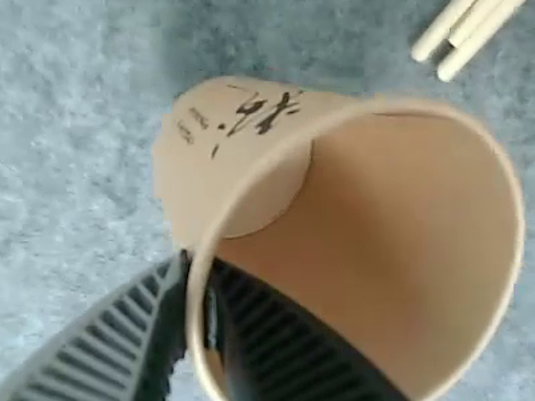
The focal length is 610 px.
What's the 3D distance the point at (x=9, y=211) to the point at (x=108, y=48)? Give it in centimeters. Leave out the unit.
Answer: 8.4
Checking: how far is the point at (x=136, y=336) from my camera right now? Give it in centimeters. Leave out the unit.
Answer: 10.2
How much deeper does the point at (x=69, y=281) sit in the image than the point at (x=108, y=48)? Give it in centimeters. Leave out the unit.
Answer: 4.0
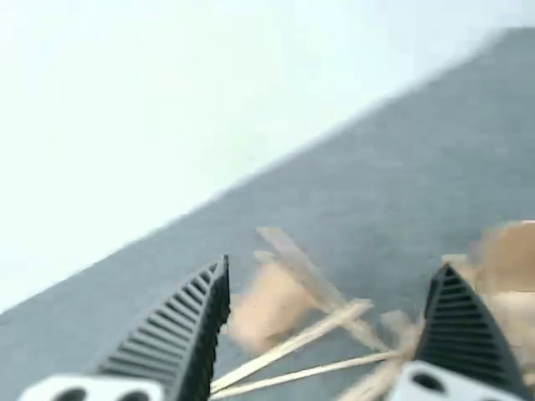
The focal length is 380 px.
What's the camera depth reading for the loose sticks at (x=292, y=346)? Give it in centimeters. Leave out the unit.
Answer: 38.5
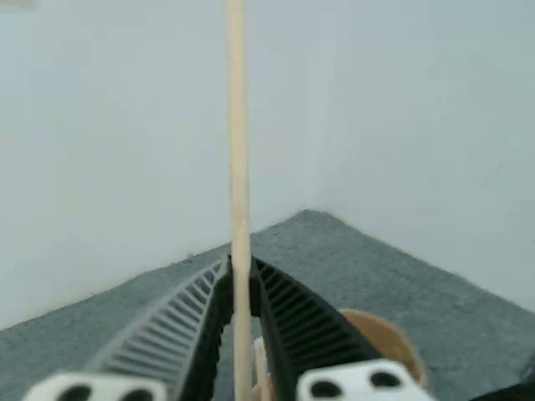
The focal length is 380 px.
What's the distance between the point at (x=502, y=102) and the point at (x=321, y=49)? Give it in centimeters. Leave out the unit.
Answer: 27.5
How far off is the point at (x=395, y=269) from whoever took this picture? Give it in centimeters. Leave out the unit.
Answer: 56.5
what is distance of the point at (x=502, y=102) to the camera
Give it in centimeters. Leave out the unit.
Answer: 49.6
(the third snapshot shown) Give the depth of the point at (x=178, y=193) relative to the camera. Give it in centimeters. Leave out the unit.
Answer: 56.8
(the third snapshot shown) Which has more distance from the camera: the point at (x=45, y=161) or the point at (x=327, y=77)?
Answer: point at (x=327, y=77)
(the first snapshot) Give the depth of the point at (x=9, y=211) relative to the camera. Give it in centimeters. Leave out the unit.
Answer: 25.2
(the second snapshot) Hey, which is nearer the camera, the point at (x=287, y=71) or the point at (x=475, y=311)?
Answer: point at (x=475, y=311)
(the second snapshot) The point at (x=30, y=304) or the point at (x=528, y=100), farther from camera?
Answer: point at (x=528, y=100)
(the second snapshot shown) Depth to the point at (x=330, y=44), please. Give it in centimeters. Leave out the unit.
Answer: 51.3
